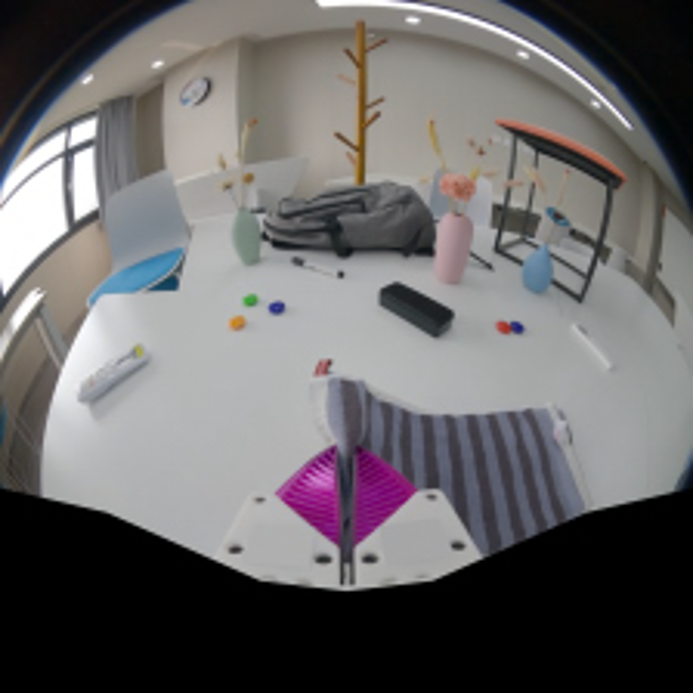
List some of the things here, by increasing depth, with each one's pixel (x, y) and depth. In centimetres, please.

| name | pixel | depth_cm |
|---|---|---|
| black rectangular case | [428, 314] | 41.3 |
| pink vase | [453, 233] | 48.8 |
| blue vase | [539, 267] | 52.0 |
| green vase | [245, 230] | 56.6 |
| gray backpack | [388, 215] | 60.6 |
| blue chair | [146, 224] | 83.8 |

